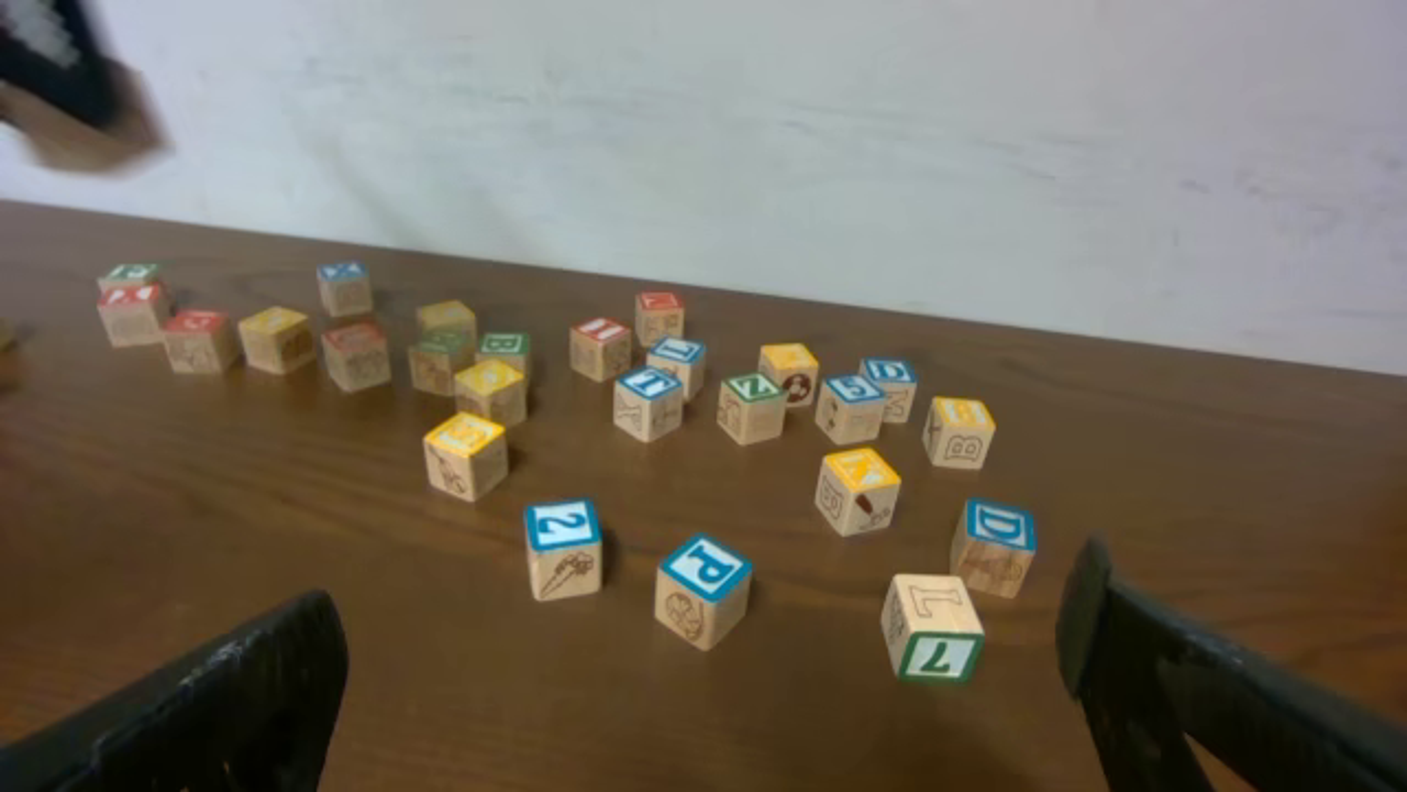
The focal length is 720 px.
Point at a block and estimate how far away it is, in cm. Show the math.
Location: (706, 573)
Edges: (674, 629), (730, 550)
Size in pixels = √((730 − 674)² + (629 − 550)²) = 97 px
Actual size ≈ 4.0 cm
Distance from the camera = focal length × actual size / size in pixels = 720 × 4.0 / 97 = 29.7 cm
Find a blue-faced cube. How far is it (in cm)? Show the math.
Location: (994, 537)
Edges: (979, 591), (1006, 507)
Size in pixels = √((1006 − 979)² + (591 − 507)²) = 88 px
Actual size ≈ 4.2 cm
Distance from the camera = focal length × actual size / size in pixels = 720 × 4.2 / 88 = 34.4 cm
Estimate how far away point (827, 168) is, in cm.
56.1
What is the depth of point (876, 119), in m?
0.54
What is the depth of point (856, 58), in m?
0.52
